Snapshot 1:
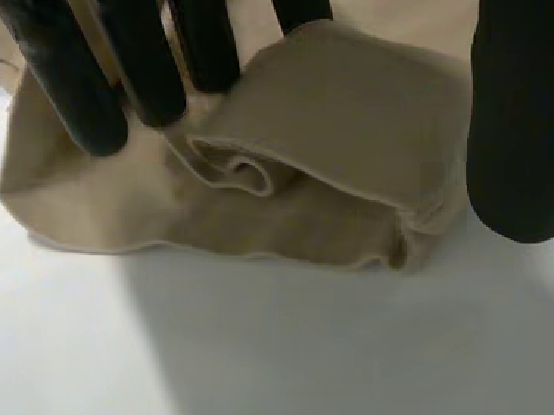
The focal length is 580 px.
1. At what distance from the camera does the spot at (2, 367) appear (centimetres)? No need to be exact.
approx. 16 cm
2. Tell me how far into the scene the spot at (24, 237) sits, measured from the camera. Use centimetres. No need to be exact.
approx. 21 cm
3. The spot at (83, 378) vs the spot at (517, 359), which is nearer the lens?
the spot at (517, 359)
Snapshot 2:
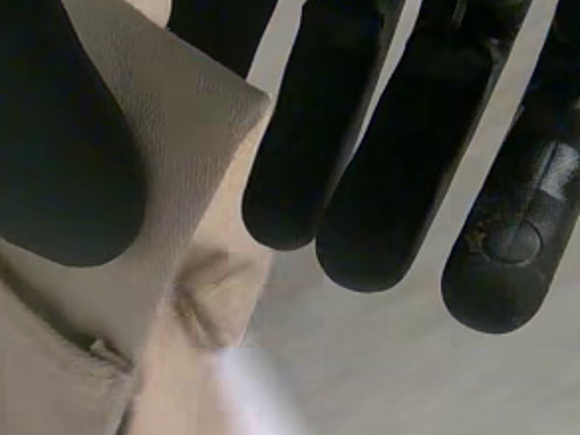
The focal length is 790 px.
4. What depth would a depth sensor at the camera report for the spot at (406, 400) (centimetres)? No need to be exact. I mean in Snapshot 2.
approx. 57 cm
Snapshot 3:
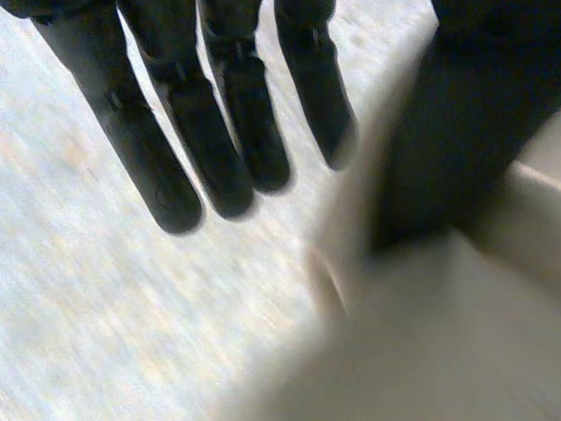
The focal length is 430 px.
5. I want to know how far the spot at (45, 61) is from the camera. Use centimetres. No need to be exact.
approx. 48 cm
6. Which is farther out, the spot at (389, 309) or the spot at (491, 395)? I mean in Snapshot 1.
the spot at (389, 309)
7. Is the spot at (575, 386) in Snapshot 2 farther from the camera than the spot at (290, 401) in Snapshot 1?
yes
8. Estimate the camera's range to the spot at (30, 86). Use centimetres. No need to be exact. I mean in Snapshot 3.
approx. 48 cm
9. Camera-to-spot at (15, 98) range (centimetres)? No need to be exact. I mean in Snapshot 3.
approx. 48 cm
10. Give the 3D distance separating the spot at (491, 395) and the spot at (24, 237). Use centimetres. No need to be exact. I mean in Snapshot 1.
approx. 17 cm
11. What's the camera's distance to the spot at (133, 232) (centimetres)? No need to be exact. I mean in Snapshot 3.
approx. 49 cm
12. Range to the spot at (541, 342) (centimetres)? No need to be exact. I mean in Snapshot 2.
approx. 55 cm
